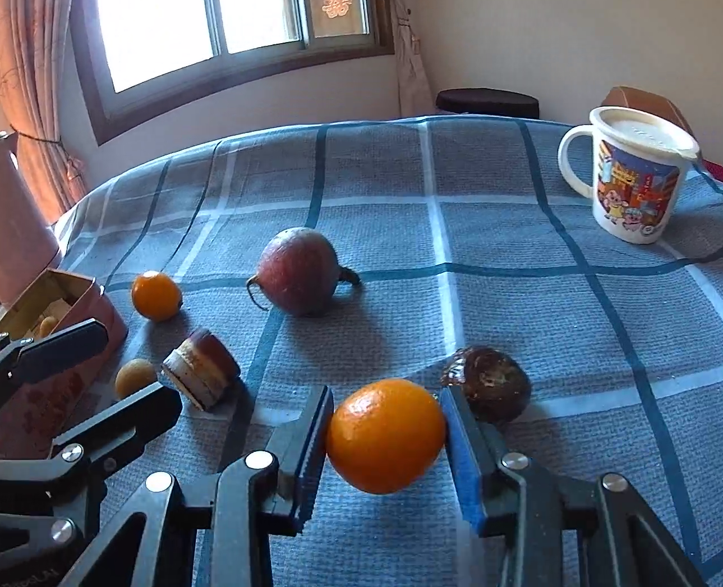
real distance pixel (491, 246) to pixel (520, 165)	11.9 centimetres
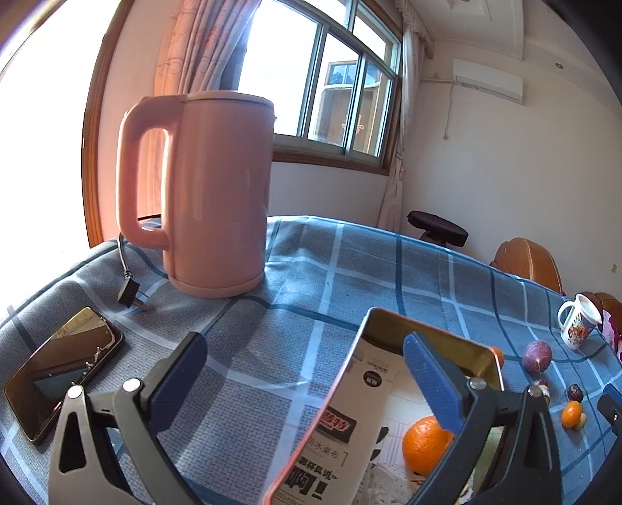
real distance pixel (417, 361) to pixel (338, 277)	24.5 centimetres
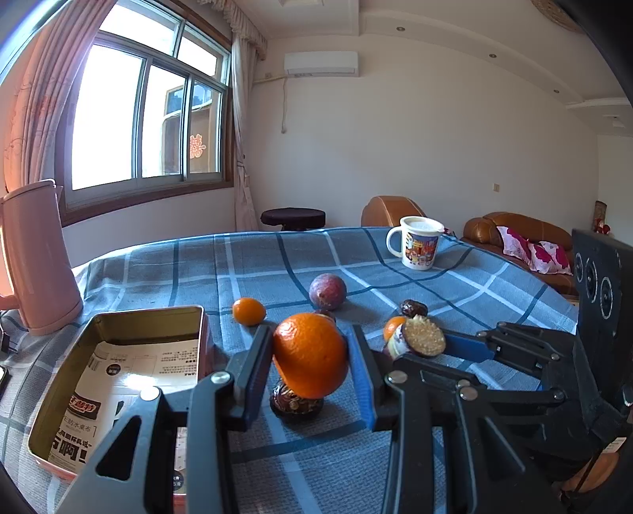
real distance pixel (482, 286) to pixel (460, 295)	6.2 centimetres
